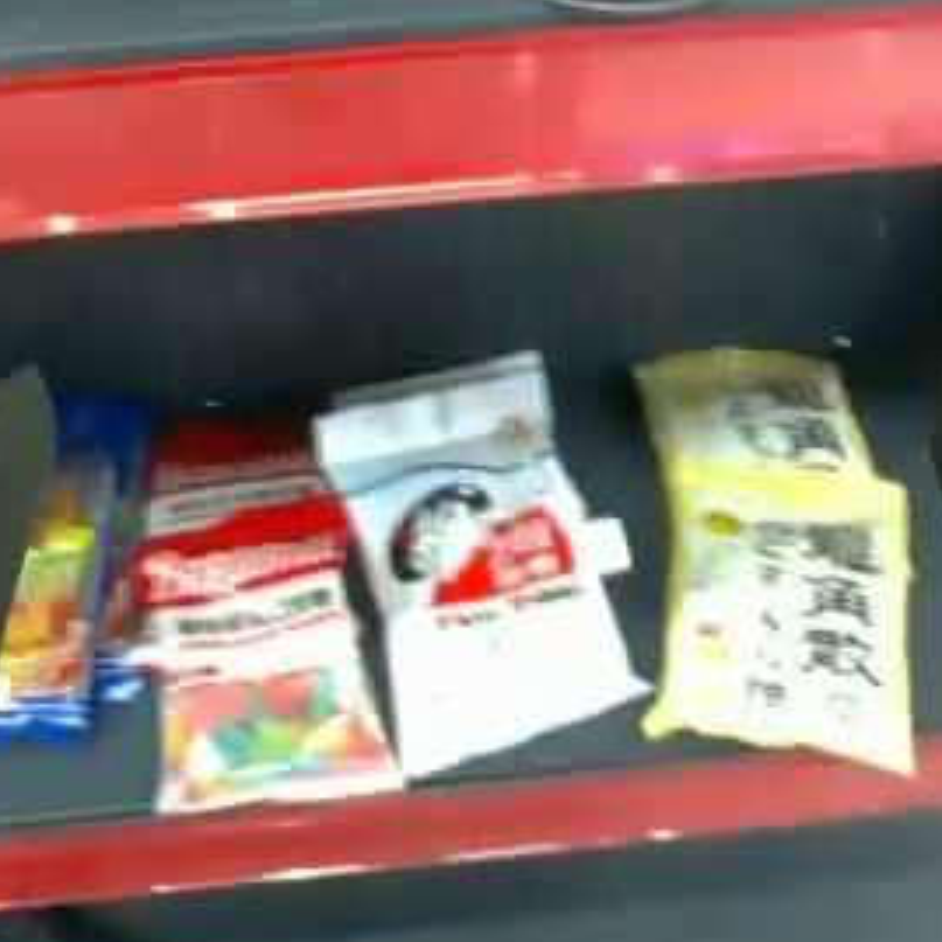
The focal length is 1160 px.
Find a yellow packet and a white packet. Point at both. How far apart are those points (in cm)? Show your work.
Yellow packet: at (789, 572), depth ≈ 65.1 cm
White packet: at (456, 572), depth ≈ 63.9 cm
Difference in the image plane ≈ 18.8 cm
Depth difference = 65.1 - 63.9 = 1.2 cm
Distance = √(difference in the image plane² + depth difference²) = √(18.8² + 1.2²) = 18.8 cm
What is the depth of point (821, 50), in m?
0.297
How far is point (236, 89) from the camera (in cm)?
28.9
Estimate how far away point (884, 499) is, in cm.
68.9
